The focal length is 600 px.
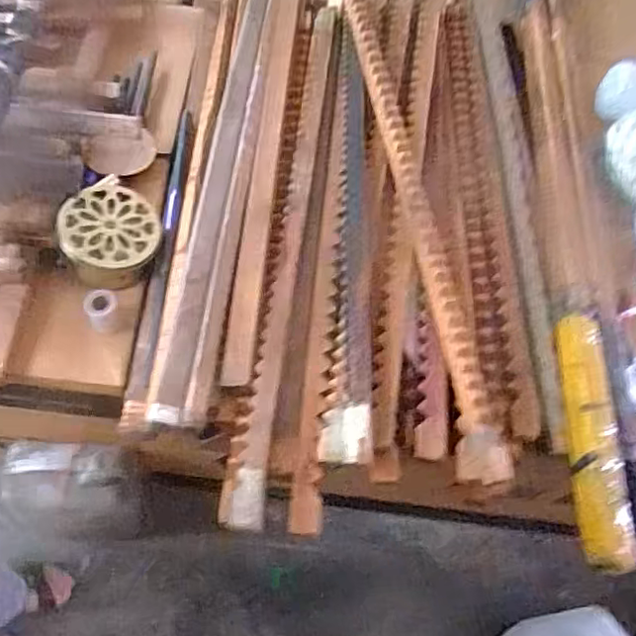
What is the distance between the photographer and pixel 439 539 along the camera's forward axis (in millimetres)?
1175

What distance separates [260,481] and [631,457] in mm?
459

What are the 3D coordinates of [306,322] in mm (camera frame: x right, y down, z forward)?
(-20, 9, 808)

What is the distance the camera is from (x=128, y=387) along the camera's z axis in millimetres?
778

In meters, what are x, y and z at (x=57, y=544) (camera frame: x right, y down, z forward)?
(-0.491, 0.426, 1.032)

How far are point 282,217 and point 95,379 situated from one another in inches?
14.09

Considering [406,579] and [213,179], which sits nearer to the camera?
[213,179]

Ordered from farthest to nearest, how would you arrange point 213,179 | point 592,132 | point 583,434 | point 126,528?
point 592,132, point 126,528, point 213,179, point 583,434

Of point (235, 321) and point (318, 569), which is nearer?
point (235, 321)

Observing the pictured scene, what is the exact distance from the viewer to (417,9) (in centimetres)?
118.3

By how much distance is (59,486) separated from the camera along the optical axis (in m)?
0.869

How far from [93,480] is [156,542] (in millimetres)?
269

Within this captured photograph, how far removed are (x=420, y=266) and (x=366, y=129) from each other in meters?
0.285

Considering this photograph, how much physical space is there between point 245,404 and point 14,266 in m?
0.400

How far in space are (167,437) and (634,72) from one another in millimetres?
1028

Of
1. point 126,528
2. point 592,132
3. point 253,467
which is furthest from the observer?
point 592,132

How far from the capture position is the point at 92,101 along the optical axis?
1.047 m

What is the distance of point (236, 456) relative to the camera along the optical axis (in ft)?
2.276

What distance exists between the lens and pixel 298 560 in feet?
3.677

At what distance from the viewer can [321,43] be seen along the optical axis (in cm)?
113.0

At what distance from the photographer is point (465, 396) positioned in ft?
2.414

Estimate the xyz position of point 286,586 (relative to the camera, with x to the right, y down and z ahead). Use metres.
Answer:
(-0.062, 0.515, 1.096)
